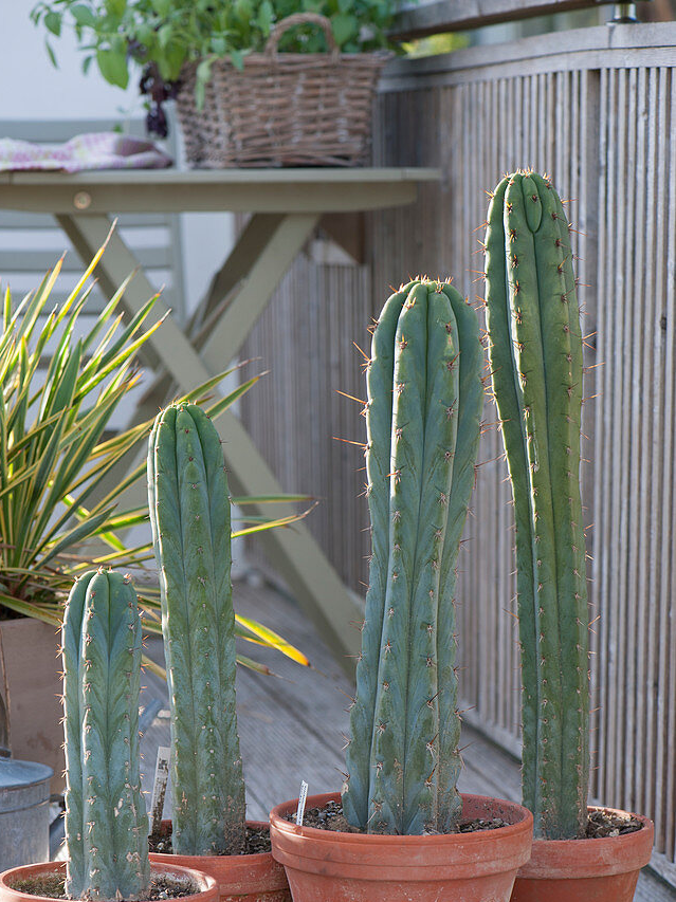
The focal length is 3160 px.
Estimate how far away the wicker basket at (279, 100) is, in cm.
386.5
